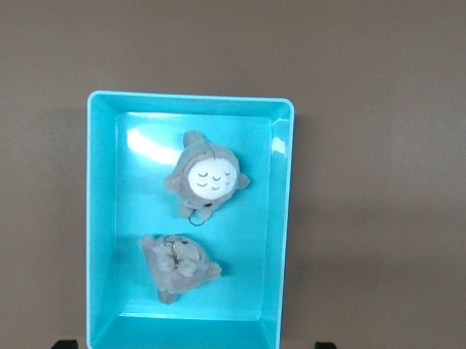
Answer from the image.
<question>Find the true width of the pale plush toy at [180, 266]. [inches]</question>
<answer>Around 2.9 inches, I'd say.</answer>
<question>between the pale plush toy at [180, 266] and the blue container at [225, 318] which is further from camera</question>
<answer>That would be the blue container.</answer>
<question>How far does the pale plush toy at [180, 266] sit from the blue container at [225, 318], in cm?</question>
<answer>About 14.6 centimetres.</answer>
